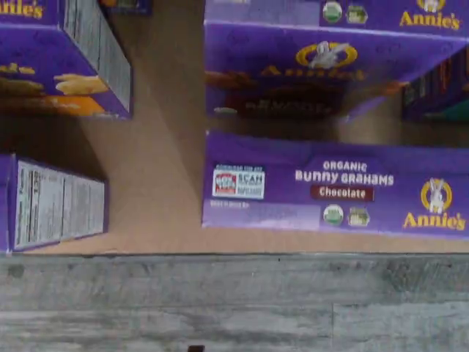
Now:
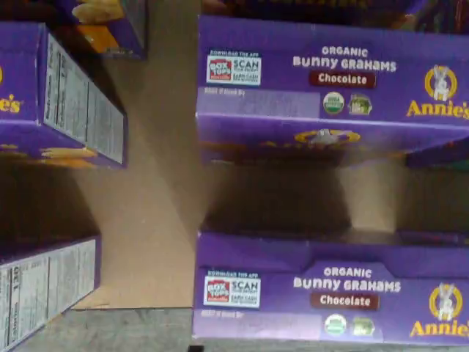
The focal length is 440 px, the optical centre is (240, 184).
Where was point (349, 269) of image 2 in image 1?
[346, 163]
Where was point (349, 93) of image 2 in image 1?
[346, 2]
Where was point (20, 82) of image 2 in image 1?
out of view
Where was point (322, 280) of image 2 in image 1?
[322, 173]
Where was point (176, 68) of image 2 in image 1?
[181, 24]
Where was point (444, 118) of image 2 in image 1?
[434, 28]
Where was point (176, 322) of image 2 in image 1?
[180, 275]
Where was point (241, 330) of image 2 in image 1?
[247, 219]
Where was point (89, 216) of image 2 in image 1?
[97, 165]
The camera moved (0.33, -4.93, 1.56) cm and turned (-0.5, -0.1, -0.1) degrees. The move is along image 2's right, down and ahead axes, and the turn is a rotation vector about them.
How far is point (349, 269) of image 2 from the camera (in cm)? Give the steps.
Same point in image 1: (346, 163)
Lens distortion: small
With the camera's turn undone = (346, 163) rotated by (0.5, 0.1, 0.1) degrees = (347, 159)
Parallax in y = 159 - 269 = -110 px
Pixels from centre = 159 - 184 = -25 px
Depth = (focal length × move down - pixels from centre × move ahead) / parallax = (440 × (-4.93) - (-25) × 1.56) / (-110) = (-2169.2 - (-39)) / (-110) = -2130.2 / (-110) = 19.4 cm
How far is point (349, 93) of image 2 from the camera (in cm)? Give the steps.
Same point in image 1: (346, 2)
Lens distortion: small
With the camera's turn undone = (346, 2) rotated by (0.5, 0.1, 0.1) degrees = (348, -2)
Parallax in y = -2 - 93 = -95 px
Pixels from centre = -2 - 184 = -186 px
Depth = (focal length × move down - pixels from centre × move ahead) / parallax = (440 × (-4.93) - (-186) × 1.56) / (-95) = (-2169.2 - (-290.16)) / (-95) = -1879.04 / (-95) = 19.8 cm
